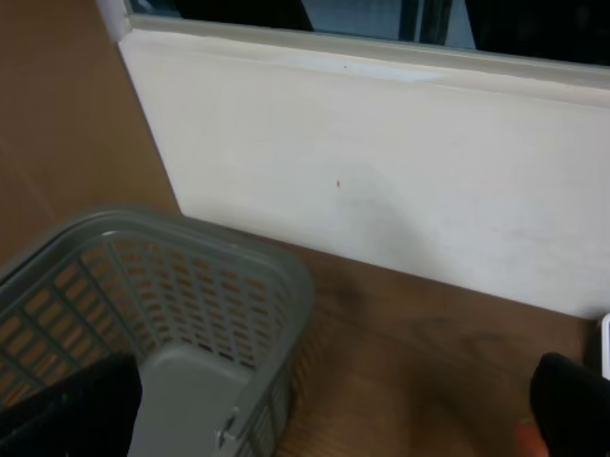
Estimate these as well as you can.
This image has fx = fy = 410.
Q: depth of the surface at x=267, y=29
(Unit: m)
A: Approx. 0.571 meters
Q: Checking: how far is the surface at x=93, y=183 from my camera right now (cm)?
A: Approx. 65.4 centimeters
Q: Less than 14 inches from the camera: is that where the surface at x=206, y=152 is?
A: No
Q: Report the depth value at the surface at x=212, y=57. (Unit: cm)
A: Approx. 59.2 centimeters
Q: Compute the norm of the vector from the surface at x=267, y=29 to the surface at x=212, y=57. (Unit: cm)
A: Approx. 8.7 centimeters
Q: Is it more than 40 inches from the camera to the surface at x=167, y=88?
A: No
